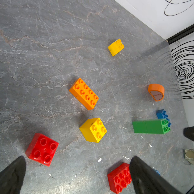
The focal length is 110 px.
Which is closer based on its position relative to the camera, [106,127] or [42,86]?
[42,86]

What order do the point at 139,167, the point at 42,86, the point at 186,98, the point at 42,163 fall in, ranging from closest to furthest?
1. the point at 139,167
2. the point at 42,163
3. the point at 42,86
4. the point at 186,98

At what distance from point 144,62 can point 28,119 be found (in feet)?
1.561

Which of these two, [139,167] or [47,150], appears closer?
[139,167]

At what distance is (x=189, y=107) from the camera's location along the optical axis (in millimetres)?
712

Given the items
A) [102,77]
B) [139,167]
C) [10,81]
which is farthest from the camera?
[102,77]

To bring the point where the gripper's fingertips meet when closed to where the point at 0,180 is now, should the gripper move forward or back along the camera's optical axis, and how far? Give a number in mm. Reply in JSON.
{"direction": "back", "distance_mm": 37}

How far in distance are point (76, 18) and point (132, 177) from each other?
33.5cm

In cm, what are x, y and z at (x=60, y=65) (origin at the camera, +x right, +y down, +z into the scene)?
(-7.9, -6.5, 22.7)

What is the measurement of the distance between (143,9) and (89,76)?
1.595ft

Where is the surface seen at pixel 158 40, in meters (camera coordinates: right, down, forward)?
(0.335, -0.295, 0.675)

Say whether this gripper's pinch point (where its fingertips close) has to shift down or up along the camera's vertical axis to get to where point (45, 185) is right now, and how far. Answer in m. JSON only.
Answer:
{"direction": "down", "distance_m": 0.083}

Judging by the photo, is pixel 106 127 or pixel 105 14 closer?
pixel 106 127

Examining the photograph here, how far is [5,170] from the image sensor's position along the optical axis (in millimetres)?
65

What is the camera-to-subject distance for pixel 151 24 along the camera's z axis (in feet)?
2.119

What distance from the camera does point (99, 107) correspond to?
0.904 feet

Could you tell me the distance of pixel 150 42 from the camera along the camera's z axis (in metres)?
0.584

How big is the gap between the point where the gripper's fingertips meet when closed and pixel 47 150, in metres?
0.073

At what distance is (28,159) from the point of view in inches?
6.04

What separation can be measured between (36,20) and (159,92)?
17.66 inches

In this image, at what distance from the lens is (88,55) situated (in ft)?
0.948

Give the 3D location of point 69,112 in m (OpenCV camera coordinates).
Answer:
(-0.058, 0.030, 0.218)

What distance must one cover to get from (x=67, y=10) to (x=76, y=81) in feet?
0.619

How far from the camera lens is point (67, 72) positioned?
23.4 centimetres

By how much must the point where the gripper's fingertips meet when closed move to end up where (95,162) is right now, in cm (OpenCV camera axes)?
(1.2, 8.1, 14.1)

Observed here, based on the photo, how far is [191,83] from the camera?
0.718 metres

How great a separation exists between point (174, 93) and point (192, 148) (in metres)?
0.269
